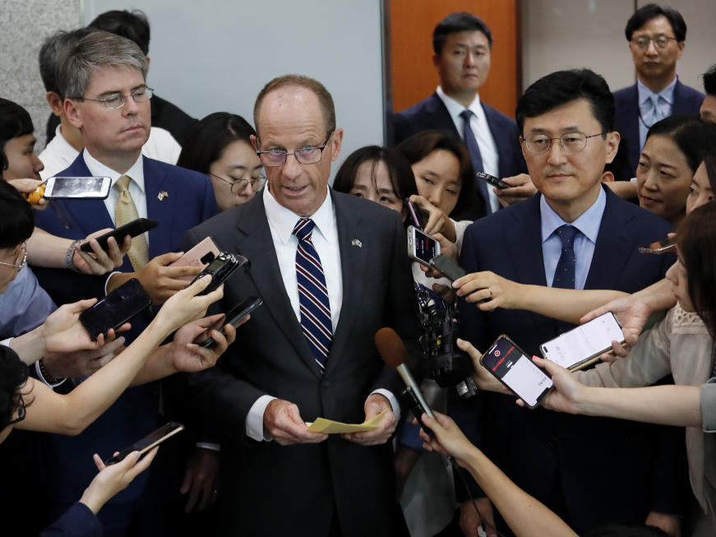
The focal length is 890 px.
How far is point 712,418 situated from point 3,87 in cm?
373

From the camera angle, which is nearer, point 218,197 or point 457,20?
point 218,197

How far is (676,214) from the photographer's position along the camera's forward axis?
327 centimetres

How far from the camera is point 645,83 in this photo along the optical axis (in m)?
5.17

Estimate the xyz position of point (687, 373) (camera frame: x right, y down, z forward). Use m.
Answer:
(0.90, 0.29, 2.43)

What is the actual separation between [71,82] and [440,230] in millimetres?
1423

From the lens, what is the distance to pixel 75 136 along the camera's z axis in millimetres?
3638

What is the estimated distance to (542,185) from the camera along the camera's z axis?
9.07ft

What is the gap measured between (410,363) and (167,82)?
2.47 metres

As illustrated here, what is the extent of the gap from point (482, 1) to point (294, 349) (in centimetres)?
473

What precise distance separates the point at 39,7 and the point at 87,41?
59.6 inches

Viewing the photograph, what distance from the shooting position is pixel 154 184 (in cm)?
317

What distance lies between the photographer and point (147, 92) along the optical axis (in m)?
4.42

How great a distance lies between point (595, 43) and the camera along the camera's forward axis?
6949 millimetres

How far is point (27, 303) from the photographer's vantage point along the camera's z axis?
110 inches

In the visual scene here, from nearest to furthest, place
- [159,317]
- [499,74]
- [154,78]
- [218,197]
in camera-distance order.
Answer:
[159,317] → [218,197] → [154,78] → [499,74]

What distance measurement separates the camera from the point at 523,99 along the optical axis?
2865mm

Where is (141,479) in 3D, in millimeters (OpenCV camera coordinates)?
(-708, 692, 2927)

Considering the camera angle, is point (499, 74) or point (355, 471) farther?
point (499, 74)

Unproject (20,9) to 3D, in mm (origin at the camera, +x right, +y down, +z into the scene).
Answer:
(-1686, -1293, 4464)

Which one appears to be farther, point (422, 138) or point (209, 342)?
point (422, 138)

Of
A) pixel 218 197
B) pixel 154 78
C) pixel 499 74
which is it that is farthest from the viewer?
pixel 499 74

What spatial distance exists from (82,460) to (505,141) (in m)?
2.88
